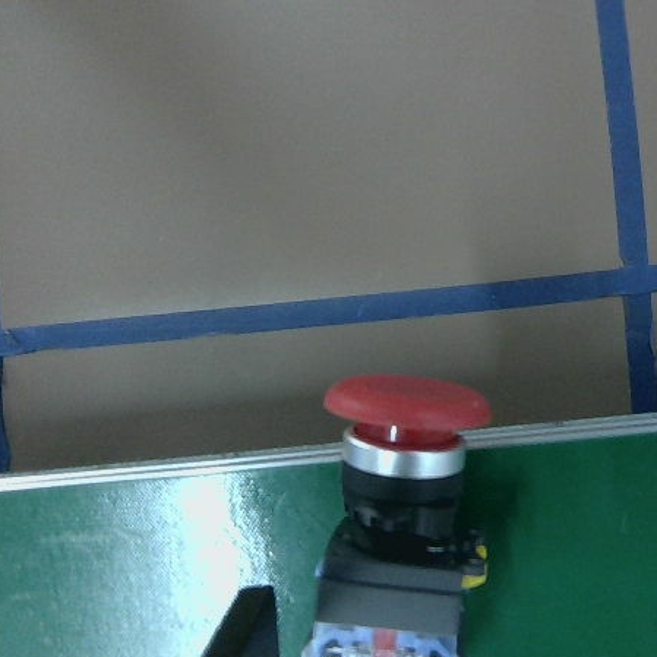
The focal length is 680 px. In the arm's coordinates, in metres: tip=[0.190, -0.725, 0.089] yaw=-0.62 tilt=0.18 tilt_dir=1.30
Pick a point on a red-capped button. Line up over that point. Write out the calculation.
Red-capped button: at (398, 410)
Spot straight below the gripper: (478, 587)
Gap right in the picture: about -0.019 m
Gap up in the picture: about 0.043 m
Picture right, in the arm's axes = (cos(yaw), sin(yaw)) = (cos(-0.62), sin(-0.62)) = (0.814, -0.581)
Picture up, in the arm's axes = (-sin(yaw), cos(yaw)) = (0.581, 0.814)
Move = gap right * picture right + gap up * picture up = -0.019 * (0.814, -0.581) + 0.043 * (0.581, 0.814) = (0.010, 0.046) m
New position = tip + move = (0.190, -0.725) + (0.010, 0.046) = (0.200, -0.679) m
Distance to move = sqrt(0.010^2 + 0.046^2) = 0.047 m
Lined up already (within 0.02 m)? 0.047 >= 0.02, so no
